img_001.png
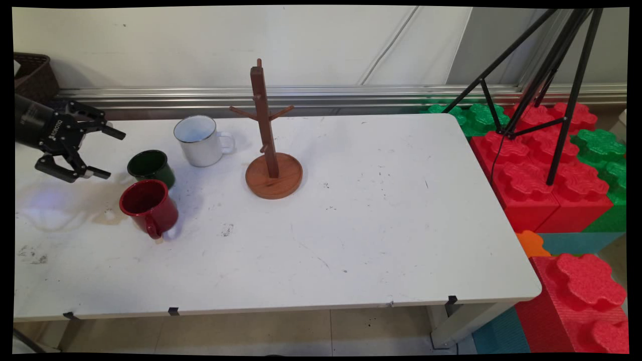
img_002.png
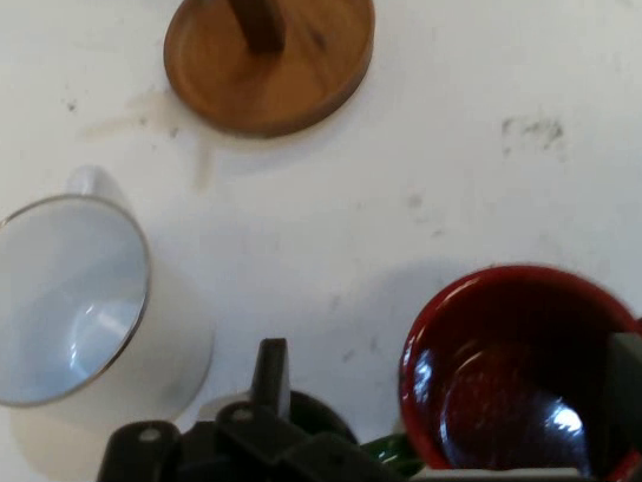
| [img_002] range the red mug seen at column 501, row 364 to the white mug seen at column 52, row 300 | 252 millimeters |
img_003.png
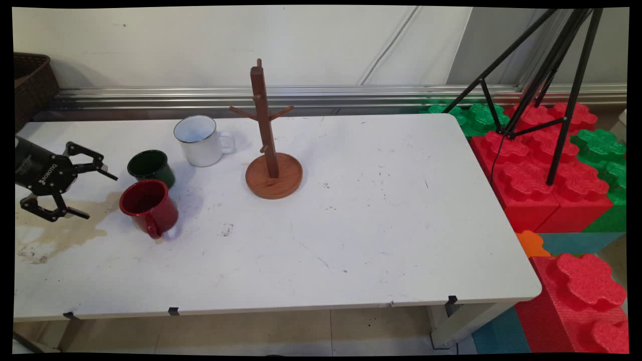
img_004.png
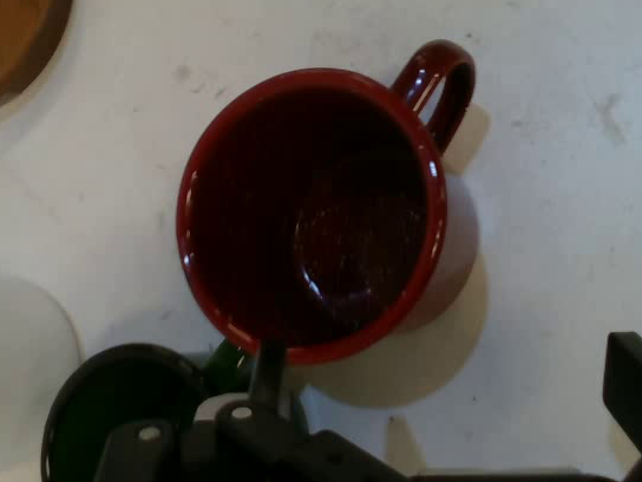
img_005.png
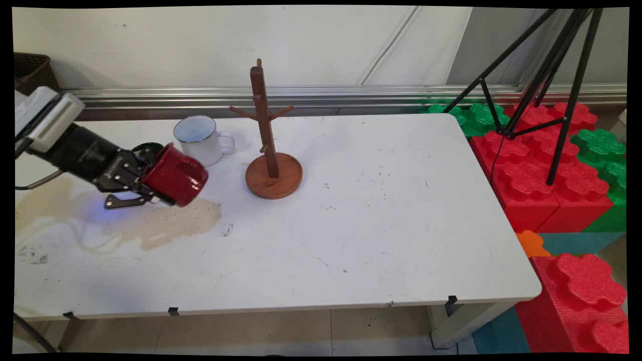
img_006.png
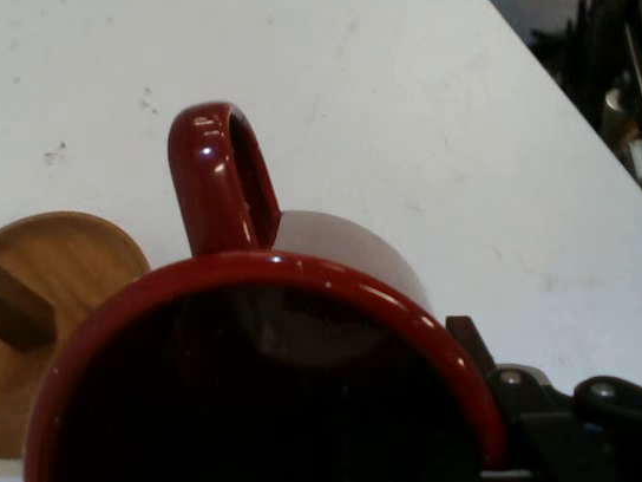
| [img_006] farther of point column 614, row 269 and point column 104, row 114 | Point column 104, row 114 |
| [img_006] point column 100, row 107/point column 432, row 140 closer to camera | Point column 432, row 140 |
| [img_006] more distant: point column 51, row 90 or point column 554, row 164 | Point column 51, row 90 |
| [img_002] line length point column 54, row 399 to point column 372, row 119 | 251 millimeters |
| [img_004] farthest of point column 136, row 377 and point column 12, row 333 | Point column 12, row 333 |
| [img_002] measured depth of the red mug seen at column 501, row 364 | 369 millimeters |
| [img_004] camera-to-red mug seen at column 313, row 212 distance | 328 millimeters |
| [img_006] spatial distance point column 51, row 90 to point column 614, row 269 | 396 millimeters |
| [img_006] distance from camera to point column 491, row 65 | 438 millimeters |
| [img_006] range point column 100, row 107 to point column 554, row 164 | 305 millimeters |
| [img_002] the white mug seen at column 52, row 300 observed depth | 412 millimeters |
